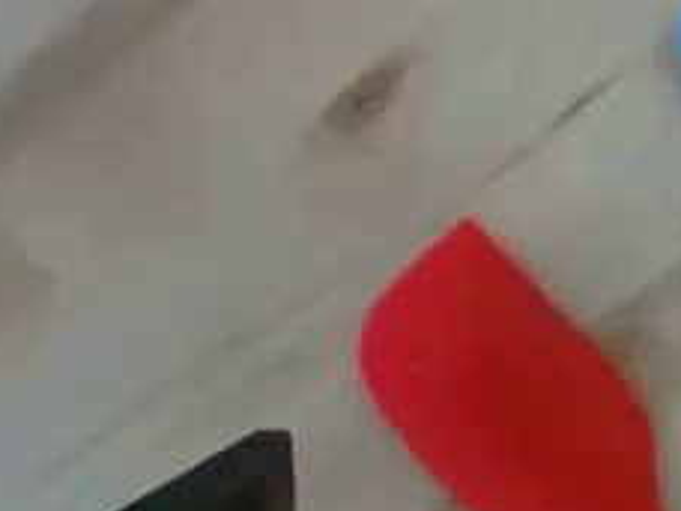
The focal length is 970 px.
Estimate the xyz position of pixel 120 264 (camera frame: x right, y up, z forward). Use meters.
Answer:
(-0.041, -0.002, 0.192)

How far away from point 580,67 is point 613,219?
3.0cm

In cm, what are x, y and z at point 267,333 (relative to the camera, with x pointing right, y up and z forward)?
(-1.3, -1.5, 18.9)

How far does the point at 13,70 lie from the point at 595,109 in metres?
0.111

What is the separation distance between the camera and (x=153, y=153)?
192 millimetres

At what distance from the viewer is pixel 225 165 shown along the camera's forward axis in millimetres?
191

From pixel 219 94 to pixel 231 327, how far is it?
45mm

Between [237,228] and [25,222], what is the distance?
4.0 cm

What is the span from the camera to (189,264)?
0.625 ft

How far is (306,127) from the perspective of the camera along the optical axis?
0.622 feet

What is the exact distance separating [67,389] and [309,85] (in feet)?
0.244

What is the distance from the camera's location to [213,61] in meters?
0.192

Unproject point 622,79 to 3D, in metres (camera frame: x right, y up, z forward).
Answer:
(0.055, 0.034, 0.184)

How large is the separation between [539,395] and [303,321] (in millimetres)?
47

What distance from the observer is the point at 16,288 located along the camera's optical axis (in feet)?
0.634

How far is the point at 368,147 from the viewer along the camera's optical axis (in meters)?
0.188

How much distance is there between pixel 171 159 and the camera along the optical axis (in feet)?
0.629

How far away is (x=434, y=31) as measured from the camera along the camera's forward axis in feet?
0.616
